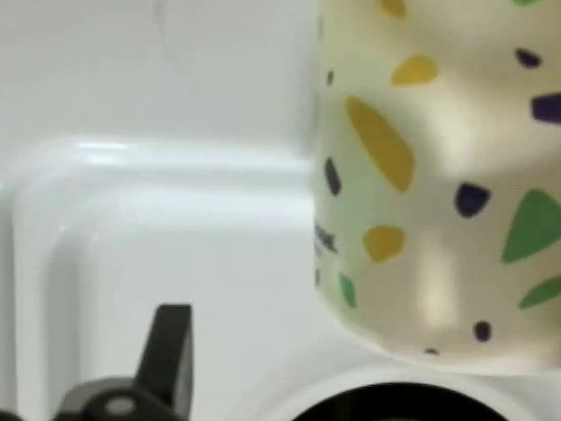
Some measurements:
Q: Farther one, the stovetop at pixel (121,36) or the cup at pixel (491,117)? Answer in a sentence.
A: Checking the stovetop at pixel (121,36) against the cup at pixel (491,117), the farther from the camera turns out to be the stovetop.
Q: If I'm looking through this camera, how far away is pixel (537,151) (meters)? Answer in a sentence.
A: Along the camera's viewing axis, pixel (537,151) is 0.135 m out.
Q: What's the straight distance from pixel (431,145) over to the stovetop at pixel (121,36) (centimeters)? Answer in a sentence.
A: The segment joining pixel (431,145) and the stovetop at pixel (121,36) has a length of 10.4 cm.
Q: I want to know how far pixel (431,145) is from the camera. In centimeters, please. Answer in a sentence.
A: From where the picture was taken, pixel (431,145) is about 13.8 cm away.
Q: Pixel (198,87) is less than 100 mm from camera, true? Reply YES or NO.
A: NO
